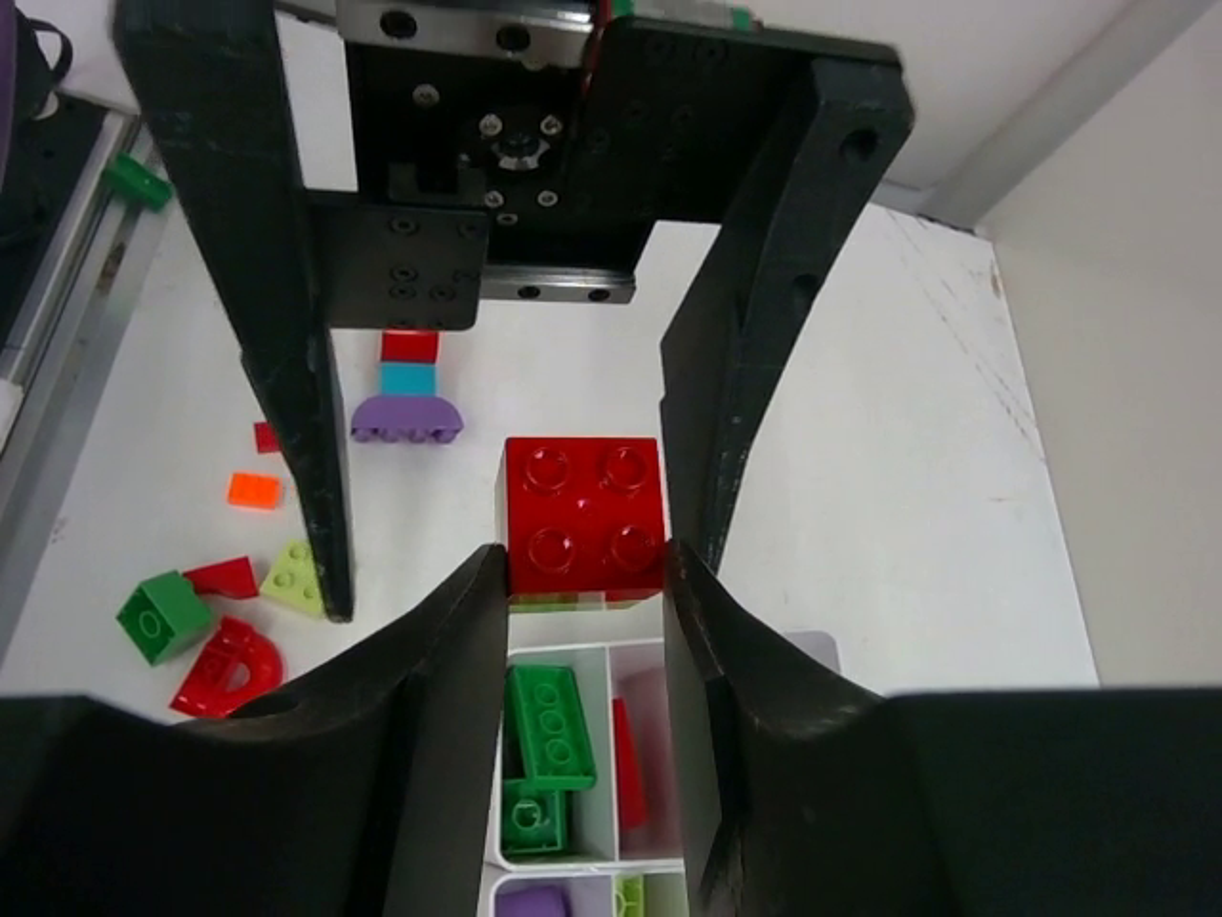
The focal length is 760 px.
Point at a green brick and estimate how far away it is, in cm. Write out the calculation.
Location: (163, 616)
Endpoints: (140, 584), (187, 647)
Span in the image = √((187 - 140)² + (647 - 584)²) = 79 px
True span ≈ 3.7 cm
Distance = focal length · true span / span in the image = 760 · 3.7 / 79 = 35.6 cm
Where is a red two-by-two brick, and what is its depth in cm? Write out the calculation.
Location: (583, 497)
Endpoints: (505, 518), (663, 518)
Span in the image = 663 - 505 = 158 px
True span ≈ 3.2 cm
Distance = focal length · true span / span in the image = 760 · 3.2 / 158 = 15.4 cm
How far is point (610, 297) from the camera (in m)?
0.22
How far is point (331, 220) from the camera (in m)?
0.16
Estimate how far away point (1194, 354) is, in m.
0.53
